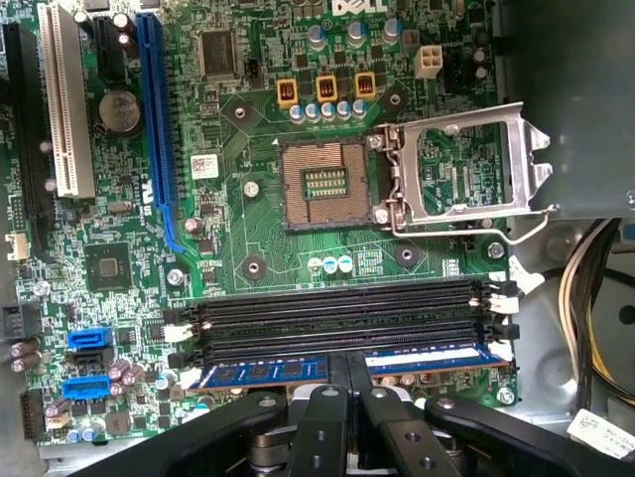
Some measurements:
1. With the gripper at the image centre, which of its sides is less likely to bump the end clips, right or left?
left
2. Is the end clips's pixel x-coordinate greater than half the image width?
yes
